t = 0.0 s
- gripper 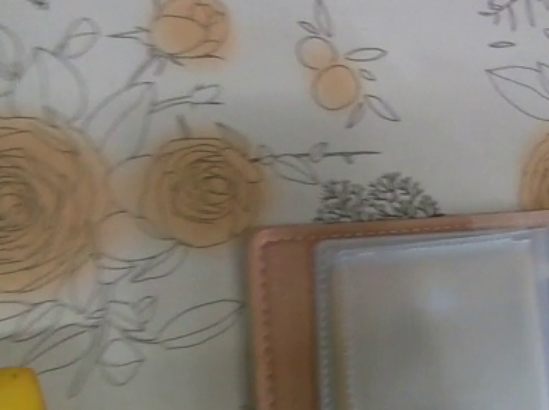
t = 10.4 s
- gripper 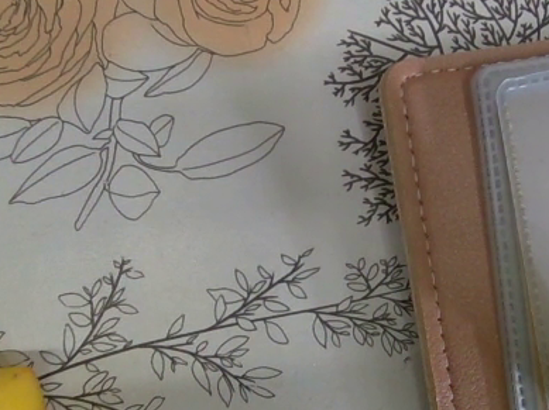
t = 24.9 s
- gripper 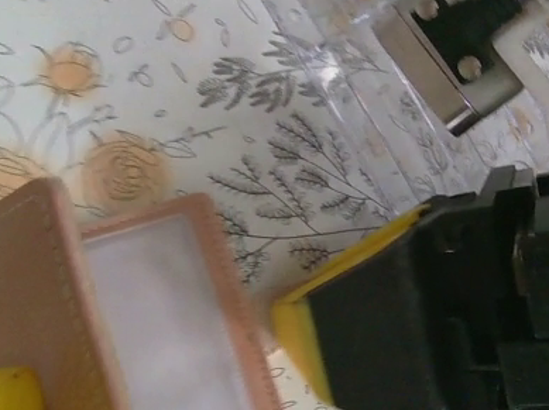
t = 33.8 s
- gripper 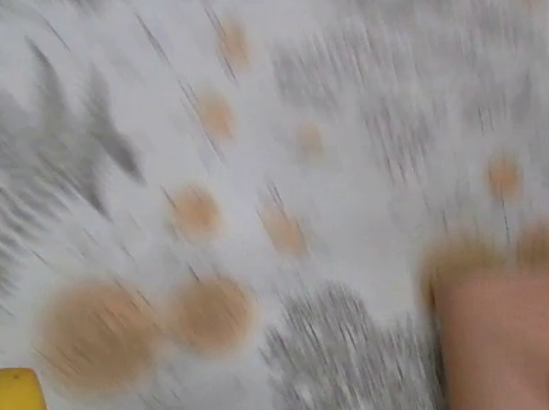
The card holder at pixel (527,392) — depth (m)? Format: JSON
{"answer_m": 0.200}
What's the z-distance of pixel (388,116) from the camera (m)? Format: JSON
{"answer_m": 0.244}
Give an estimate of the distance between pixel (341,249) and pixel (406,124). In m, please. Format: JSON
{"answer_m": 0.066}
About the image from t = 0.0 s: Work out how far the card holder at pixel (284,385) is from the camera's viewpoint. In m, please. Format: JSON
{"answer_m": 0.127}
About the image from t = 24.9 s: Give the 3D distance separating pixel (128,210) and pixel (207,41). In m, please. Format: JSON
{"answer_m": 0.078}
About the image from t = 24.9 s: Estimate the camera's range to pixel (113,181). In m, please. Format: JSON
{"answer_m": 0.181}
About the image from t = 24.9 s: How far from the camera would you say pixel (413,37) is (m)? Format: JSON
{"answer_m": 0.137}
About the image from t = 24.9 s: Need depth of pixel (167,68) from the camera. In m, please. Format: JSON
{"answer_m": 0.202}
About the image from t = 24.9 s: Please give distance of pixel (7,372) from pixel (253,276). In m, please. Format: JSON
{"answer_m": 0.115}
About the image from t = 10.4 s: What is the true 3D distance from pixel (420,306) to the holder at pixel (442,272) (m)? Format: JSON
{"answer_m": 0.007}
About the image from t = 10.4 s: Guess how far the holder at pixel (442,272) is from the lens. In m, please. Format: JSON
{"answer_m": 0.093}
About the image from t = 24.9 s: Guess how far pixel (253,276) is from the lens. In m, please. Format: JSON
{"answer_m": 0.201}
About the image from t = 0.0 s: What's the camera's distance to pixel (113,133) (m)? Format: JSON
{"answer_m": 0.127}
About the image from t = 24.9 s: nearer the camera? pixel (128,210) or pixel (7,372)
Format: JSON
{"answer": "pixel (7,372)"}
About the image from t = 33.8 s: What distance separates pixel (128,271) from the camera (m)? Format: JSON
{"answer_m": 0.210}
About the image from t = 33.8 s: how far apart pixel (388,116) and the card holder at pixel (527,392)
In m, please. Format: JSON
{"answer_m": 0.126}
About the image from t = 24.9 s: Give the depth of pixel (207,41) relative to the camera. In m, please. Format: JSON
{"answer_m": 0.216}
